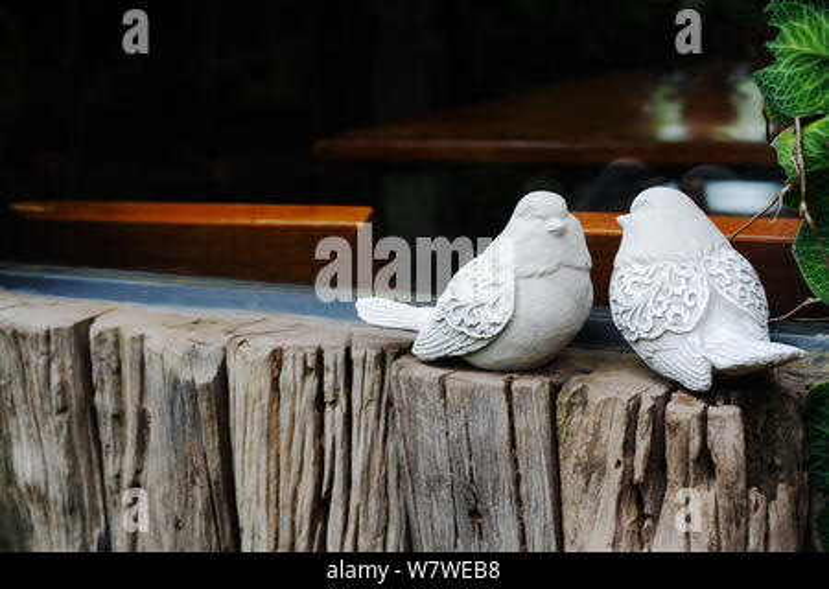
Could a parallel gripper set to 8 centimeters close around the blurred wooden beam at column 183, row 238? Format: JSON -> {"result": true}
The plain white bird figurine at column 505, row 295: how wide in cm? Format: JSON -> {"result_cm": 6.8}
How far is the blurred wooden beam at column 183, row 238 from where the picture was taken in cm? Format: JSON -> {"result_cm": 87.8}
